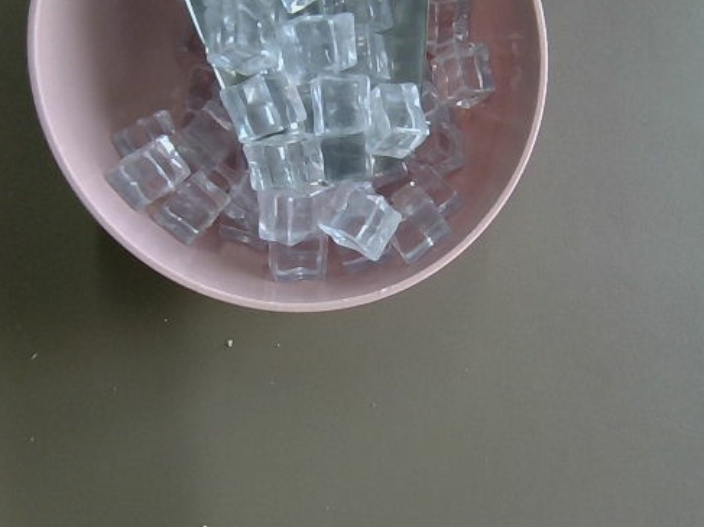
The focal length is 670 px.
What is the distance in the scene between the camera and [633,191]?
37.3cm

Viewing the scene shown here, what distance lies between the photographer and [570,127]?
1.214ft

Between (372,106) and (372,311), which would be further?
(372,311)

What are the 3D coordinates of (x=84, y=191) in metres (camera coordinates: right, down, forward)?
(-0.101, -0.027, 0.260)

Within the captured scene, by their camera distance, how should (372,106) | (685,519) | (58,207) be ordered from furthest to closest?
(685,519) > (58,207) > (372,106)

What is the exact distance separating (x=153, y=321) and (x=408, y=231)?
0.15m

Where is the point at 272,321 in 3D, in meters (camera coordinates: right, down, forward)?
(-0.042, 0.031, 0.359)

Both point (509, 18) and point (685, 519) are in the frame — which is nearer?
point (509, 18)

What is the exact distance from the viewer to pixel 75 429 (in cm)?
35.1

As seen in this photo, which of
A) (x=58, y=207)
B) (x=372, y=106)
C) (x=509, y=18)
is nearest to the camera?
(x=372, y=106)

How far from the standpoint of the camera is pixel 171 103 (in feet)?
1.10

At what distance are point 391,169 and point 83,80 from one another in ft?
0.44

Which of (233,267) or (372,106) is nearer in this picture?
(372,106)

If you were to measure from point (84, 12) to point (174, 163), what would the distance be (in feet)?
0.23

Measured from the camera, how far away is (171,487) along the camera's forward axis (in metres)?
0.35

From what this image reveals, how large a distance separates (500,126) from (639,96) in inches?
4.83

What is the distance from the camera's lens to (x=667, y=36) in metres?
0.37

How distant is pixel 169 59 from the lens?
335mm

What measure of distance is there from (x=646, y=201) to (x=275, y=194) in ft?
0.72

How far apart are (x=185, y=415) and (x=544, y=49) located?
0.820ft

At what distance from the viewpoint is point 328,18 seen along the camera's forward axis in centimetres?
26.4

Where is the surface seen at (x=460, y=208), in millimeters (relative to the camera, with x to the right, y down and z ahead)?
(48, -24, 297)

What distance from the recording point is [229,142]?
30.3 centimetres
